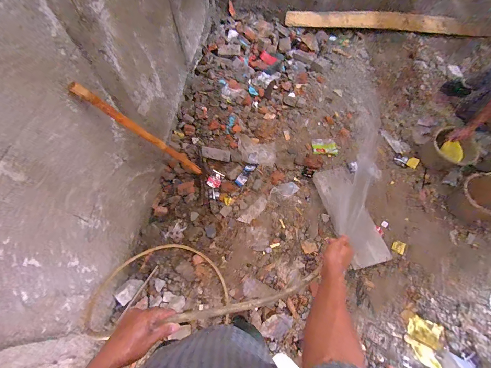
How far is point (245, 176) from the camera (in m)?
1.62
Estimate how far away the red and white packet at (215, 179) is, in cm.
163.3
